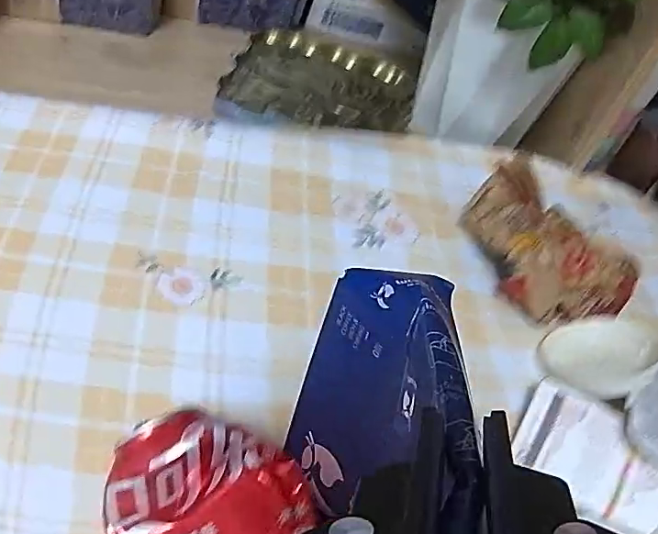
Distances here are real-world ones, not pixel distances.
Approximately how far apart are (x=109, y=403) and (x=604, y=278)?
1.163 feet

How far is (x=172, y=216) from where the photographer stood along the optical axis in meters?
0.38

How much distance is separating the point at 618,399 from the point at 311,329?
0.21m

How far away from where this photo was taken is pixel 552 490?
8.5 cm

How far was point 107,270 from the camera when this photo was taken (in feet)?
1.10

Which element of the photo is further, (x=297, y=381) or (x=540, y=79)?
(x=540, y=79)

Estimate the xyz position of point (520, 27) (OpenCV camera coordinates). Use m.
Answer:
(0.144, -0.192, 0.401)

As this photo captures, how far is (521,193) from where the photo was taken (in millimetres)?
409

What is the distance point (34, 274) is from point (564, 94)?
0.54 metres

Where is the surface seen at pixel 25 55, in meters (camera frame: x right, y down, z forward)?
(-0.336, -0.219, 0.512)

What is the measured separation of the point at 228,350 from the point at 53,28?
47.9cm

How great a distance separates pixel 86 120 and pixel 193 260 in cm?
17.0

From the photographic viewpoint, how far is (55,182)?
0.37m

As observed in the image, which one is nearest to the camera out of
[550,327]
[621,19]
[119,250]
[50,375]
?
[50,375]

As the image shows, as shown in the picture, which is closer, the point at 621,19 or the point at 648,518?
the point at 648,518

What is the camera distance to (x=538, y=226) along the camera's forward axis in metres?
0.40

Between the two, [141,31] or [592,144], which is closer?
[592,144]

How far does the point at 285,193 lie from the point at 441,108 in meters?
0.22

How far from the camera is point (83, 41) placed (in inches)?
21.82

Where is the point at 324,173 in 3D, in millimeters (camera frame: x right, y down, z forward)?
(-5, -75, 457)

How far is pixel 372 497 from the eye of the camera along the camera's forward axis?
0.286 ft

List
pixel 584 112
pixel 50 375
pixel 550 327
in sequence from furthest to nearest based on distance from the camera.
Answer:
1. pixel 584 112
2. pixel 550 327
3. pixel 50 375

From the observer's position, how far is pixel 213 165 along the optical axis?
1.403 feet
